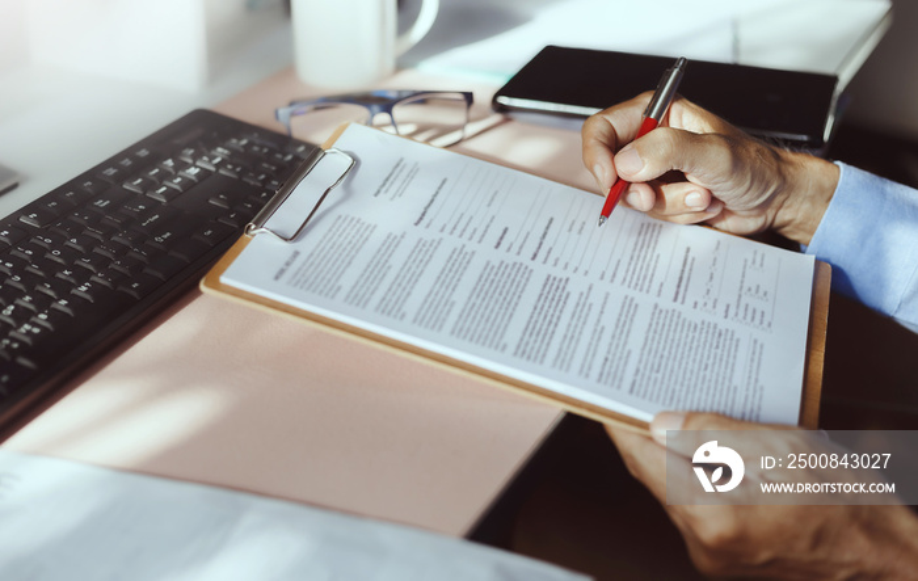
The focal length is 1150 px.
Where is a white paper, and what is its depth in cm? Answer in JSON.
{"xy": [547, 283], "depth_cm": 56.1}
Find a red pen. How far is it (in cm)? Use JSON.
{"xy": [648, 126], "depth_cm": 64.6}
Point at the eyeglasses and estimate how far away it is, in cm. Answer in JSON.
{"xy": [388, 102], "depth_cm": 70.1}
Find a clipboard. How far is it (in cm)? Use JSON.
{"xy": [453, 362], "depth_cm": 52.3}
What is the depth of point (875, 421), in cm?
77.0
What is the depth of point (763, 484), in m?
0.536
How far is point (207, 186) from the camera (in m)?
0.606
